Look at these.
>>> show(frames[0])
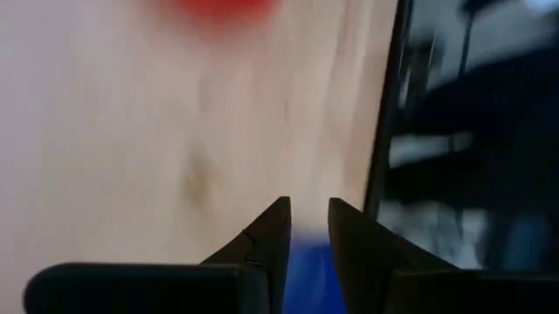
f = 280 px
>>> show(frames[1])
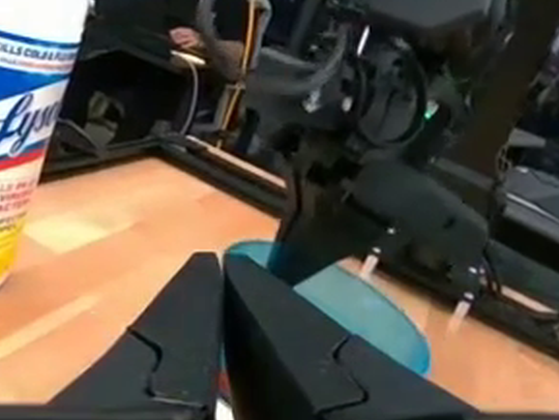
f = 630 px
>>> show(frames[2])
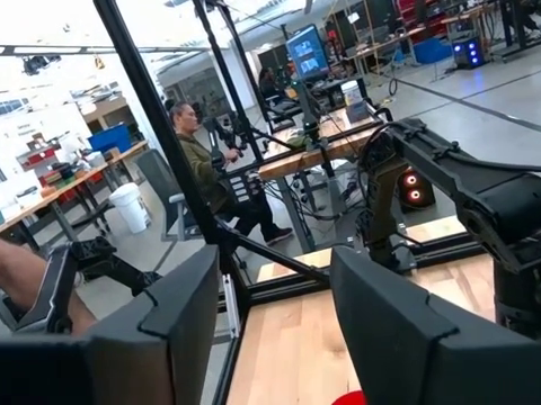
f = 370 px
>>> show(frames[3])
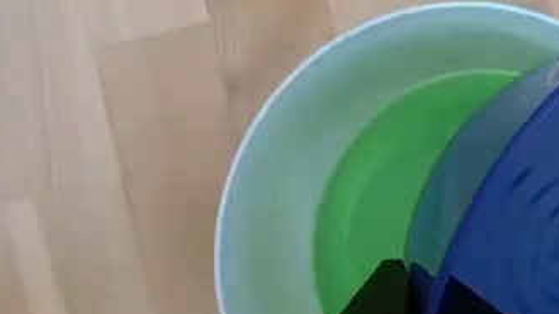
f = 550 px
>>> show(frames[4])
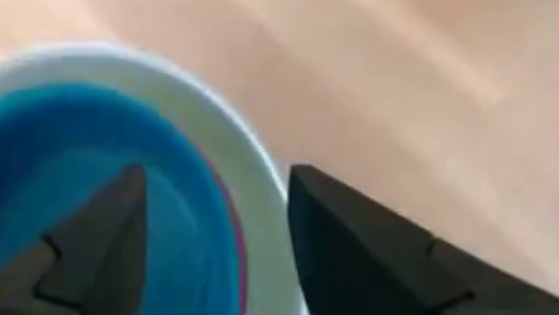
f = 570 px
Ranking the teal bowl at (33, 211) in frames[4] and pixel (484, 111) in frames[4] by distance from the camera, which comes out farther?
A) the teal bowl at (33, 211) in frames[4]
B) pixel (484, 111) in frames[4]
B
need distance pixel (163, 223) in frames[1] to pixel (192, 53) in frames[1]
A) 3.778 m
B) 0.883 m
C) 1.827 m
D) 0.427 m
C
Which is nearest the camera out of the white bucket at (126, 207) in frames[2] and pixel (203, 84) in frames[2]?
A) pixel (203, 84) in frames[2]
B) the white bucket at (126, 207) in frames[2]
B
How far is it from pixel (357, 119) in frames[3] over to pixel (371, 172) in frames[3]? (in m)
0.020 m
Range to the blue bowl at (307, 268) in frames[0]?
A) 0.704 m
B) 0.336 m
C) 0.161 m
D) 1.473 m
B
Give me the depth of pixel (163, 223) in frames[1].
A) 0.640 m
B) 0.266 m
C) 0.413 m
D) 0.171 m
A
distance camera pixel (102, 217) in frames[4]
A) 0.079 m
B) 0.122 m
A
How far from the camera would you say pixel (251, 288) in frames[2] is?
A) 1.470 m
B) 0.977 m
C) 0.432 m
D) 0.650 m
B
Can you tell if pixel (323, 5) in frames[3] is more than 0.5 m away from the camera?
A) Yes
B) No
B
